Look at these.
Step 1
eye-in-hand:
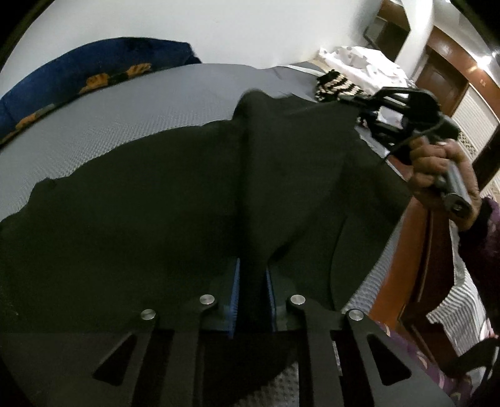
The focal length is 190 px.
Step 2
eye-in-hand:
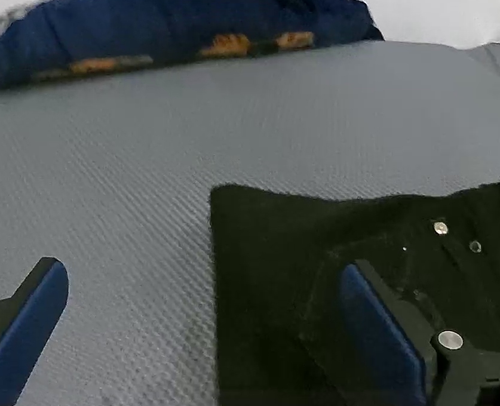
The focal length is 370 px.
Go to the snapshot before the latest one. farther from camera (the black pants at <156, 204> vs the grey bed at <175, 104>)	The grey bed.
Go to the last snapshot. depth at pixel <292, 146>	340mm.
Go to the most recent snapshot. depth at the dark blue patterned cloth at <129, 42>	428mm.
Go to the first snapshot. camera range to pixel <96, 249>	109mm.
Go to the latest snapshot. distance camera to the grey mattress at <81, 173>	304mm.
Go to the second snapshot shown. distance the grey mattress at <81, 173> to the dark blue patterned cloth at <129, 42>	222mm.
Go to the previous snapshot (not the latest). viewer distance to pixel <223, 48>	444mm.
